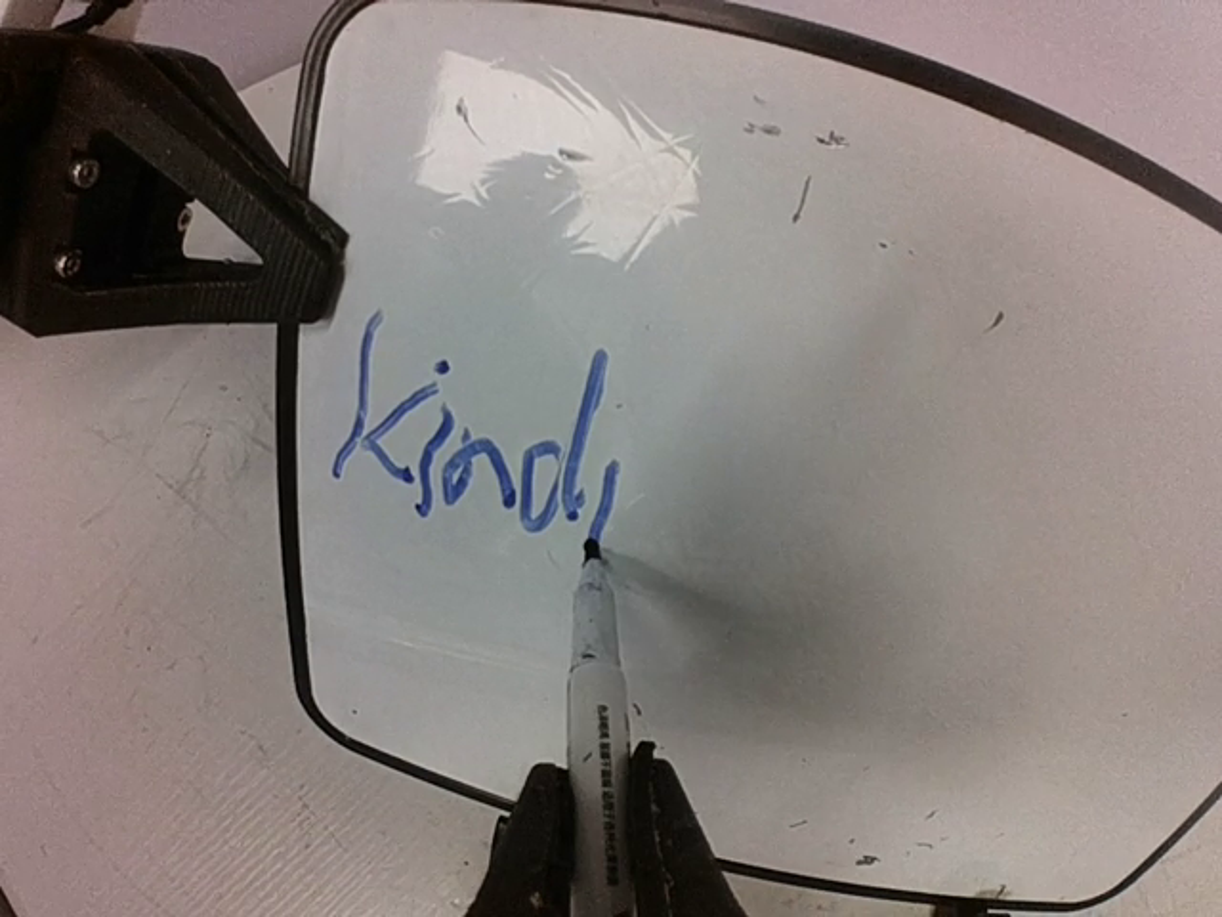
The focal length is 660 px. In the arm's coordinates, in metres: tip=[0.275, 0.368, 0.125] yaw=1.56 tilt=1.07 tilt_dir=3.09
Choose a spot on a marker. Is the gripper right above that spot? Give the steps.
Marker: at (596, 688)
Spot straight below the gripper: (611, 793)
Offset right in the picture ≈ -0.002 m
Offset up in the picture ≈ 0.016 m
Picture right, in the arm's axes = (cos(yaw), sin(yaw)) = (cos(1.56), sin(1.56)) = (0.011, 1.000)
Picture up, in the arm's axes = (-sin(yaw), cos(yaw)) = (-1.000, 0.011)
Move = offset right · picture right + offset up · picture up = -0.002 · (0.011, 1.000) + 0.016 · (-1.000, 0.011) = (-0.016, -0.002) m
Target = tip + move = (0.275, 0.368) + (-0.016, -0.002) = (0.259, 0.366) m
Distance to move = √((-0.016)² + (-0.002)²) = 0.016 m
Lined up (within 0.02 m)? 0.016 < 0.02, so yes
